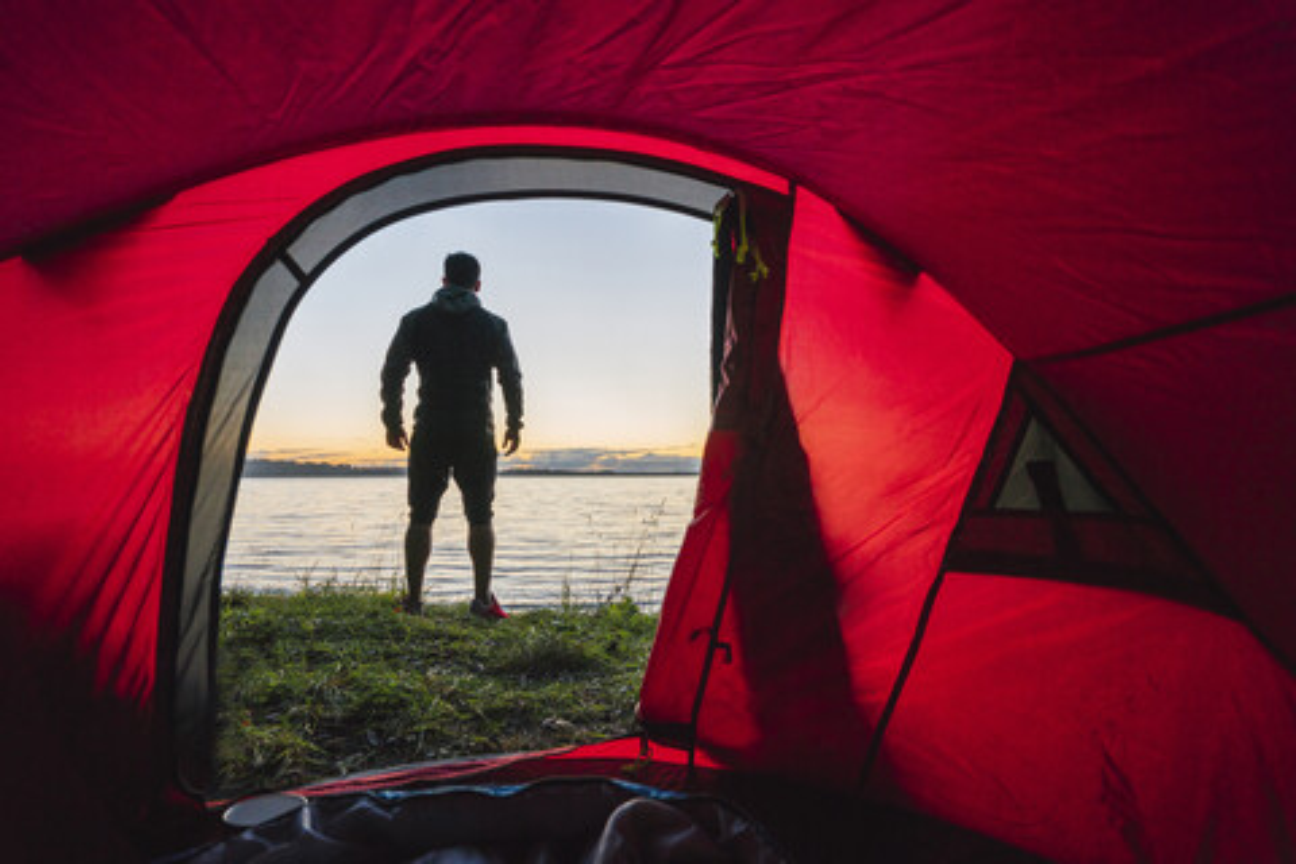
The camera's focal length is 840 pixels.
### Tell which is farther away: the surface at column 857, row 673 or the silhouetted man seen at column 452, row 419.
The silhouetted man seen at column 452, row 419

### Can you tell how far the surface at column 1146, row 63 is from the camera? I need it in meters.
About 1.38 metres

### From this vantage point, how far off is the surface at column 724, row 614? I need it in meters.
About 2.36 metres

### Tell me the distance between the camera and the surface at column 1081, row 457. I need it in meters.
About 1.95 metres

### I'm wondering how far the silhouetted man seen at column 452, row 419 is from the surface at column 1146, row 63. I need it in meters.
About 3.32 metres

